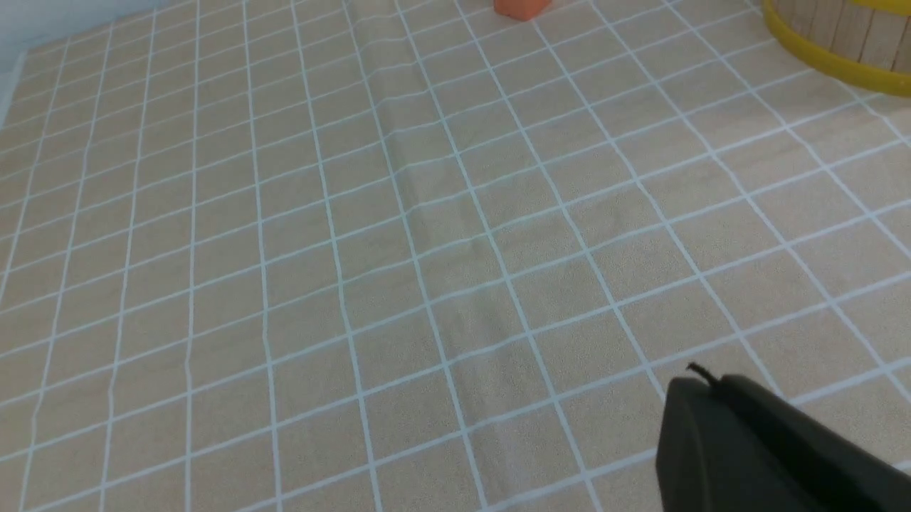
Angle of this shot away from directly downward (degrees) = 41
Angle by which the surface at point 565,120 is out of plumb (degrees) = 90
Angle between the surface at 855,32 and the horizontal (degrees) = 88
